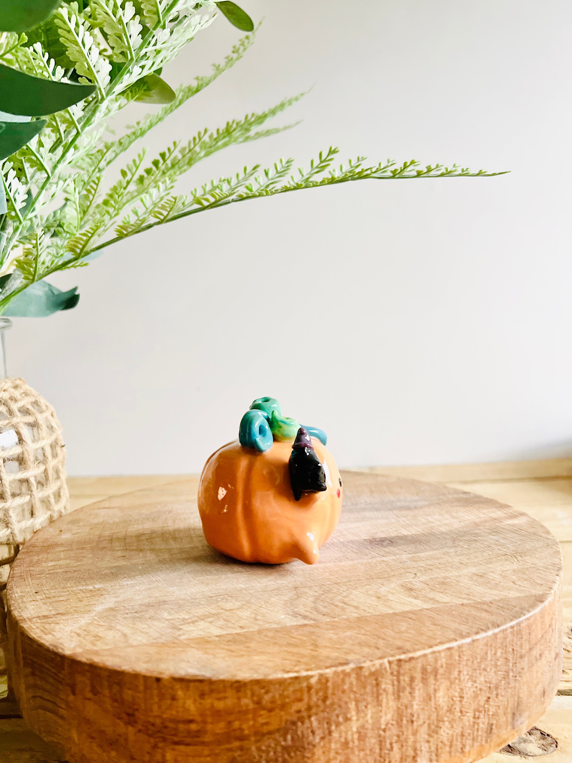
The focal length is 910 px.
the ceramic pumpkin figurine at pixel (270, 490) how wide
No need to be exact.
6 cm
